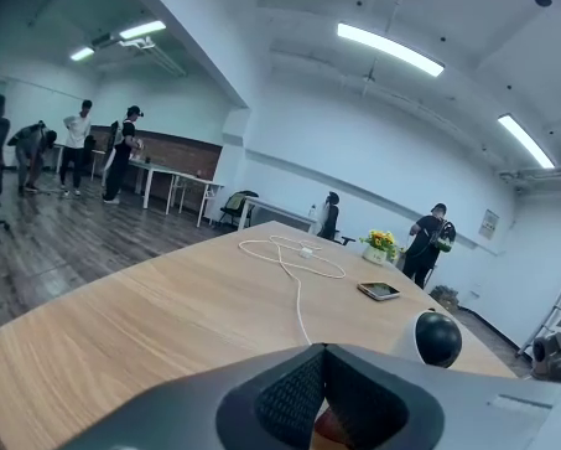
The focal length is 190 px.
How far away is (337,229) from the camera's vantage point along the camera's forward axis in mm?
3157

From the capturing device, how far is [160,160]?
12.383 feet

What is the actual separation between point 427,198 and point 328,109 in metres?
2.322

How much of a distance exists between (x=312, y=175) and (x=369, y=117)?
141.5 cm

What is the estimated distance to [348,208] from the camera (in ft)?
10.120

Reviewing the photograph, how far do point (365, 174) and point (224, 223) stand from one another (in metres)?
2.607

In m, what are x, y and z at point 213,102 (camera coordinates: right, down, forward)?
(-1.357, -2.368, 3.422)

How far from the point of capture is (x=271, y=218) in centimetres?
339.1

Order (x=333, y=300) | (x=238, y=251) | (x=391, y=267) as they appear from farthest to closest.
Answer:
(x=391, y=267) > (x=238, y=251) > (x=333, y=300)

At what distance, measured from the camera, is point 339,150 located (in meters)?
2.982

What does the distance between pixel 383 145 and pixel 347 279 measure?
3.128 m

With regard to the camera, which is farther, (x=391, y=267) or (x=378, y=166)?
(x=378, y=166)

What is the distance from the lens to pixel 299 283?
0.394 meters

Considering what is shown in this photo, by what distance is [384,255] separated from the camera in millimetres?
843

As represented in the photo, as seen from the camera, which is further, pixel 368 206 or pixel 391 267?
pixel 368 206

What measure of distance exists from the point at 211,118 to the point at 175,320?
4.092 meters

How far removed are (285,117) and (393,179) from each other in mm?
2128

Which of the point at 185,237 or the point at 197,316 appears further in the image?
the point at 185,237

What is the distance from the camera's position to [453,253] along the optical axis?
261.7 cm

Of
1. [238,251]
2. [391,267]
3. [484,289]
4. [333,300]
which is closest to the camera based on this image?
[333,300]

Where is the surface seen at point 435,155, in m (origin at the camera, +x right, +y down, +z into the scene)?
(2.622, -1.353, 2.559)

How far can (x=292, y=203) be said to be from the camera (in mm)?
3323

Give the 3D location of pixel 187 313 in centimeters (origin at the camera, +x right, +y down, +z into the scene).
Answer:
(-12.1, 10.5, 21.5)
